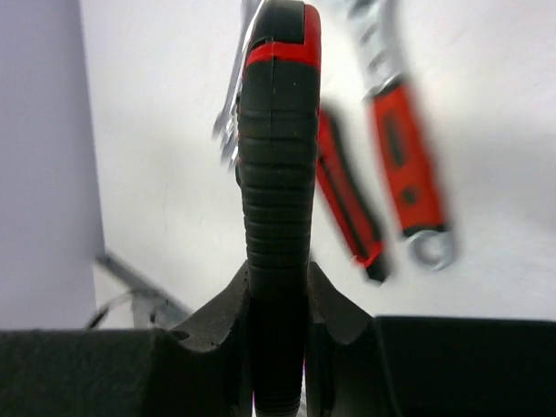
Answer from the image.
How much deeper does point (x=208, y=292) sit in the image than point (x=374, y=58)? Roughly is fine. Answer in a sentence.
Depth difference is 22 cm.
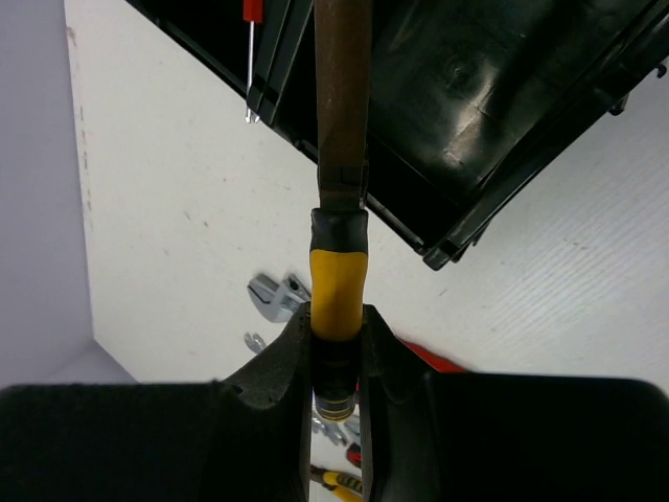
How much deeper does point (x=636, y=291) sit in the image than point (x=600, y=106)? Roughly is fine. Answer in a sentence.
Depth difference is 10 cm.
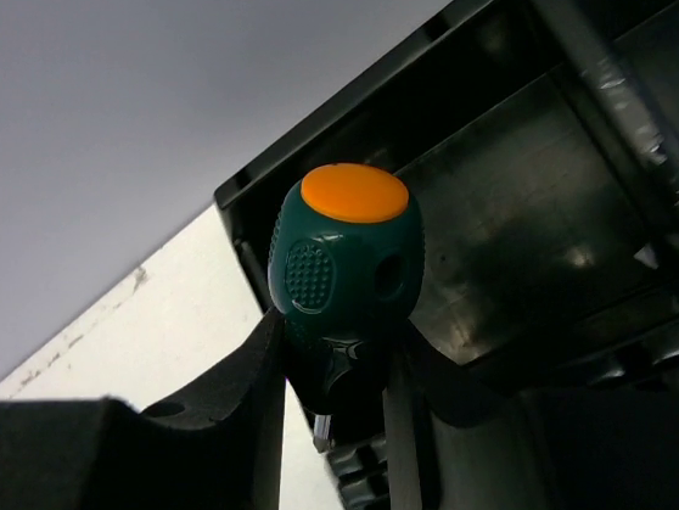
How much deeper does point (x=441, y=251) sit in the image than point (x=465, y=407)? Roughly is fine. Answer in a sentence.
Depth difference is 15 cm.
